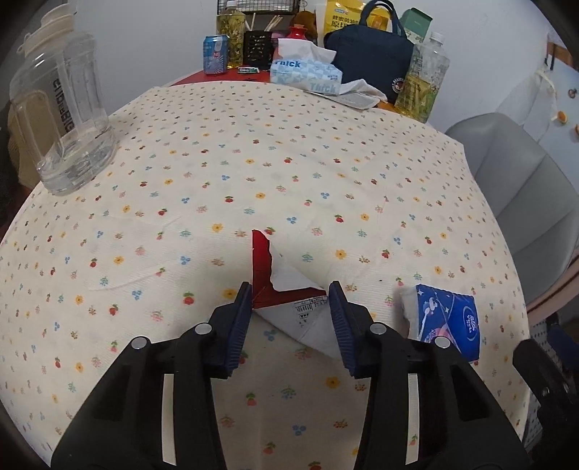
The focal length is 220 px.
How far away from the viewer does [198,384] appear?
0.049m

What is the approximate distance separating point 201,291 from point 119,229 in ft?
0.304

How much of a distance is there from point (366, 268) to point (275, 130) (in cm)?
19.8

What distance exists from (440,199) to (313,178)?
160 millimetres

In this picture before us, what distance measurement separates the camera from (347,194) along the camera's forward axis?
0.639ft

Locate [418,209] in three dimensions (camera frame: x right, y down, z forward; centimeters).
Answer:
(13.2, -2.3, 20.0)

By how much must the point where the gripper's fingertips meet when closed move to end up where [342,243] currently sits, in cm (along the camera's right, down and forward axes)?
(3.9, -2.6, 2.9)

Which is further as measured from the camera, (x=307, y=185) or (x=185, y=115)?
(x=185, y=115)

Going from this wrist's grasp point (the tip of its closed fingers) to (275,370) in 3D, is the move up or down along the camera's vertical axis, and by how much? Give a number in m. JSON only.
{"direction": "down", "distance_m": 0.040}

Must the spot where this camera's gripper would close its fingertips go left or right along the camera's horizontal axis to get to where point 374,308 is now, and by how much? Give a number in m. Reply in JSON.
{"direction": "right", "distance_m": 0.055}

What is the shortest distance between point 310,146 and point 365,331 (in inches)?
8.31

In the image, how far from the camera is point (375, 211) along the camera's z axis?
0.187m

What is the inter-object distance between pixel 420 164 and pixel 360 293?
0.750ft

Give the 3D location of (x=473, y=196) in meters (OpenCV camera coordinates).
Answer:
(0.277, -0.053, 0.246)

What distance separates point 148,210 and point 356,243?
16.8 cm

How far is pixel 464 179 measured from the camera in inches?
10.70

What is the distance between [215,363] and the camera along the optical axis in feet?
0.205

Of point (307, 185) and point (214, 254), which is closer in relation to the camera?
point (214, 254)

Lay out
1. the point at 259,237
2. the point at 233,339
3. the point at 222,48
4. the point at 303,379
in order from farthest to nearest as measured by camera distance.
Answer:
the point at 222,48 > the point at 259,237 > the point at 303,379 > the point at 233,339

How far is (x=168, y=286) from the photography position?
12.3cm

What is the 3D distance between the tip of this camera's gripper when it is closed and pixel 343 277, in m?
0.038

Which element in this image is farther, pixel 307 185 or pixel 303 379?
pixel 307 185

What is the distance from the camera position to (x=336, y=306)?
0.333ft

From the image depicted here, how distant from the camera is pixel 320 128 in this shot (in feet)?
0.899

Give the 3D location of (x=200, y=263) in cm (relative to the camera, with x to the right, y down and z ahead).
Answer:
(-5.8, 2.1, 13.6)

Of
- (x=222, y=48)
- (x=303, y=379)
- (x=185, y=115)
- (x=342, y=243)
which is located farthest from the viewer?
(x=222, y=48)

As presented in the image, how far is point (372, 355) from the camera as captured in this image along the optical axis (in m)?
0.066
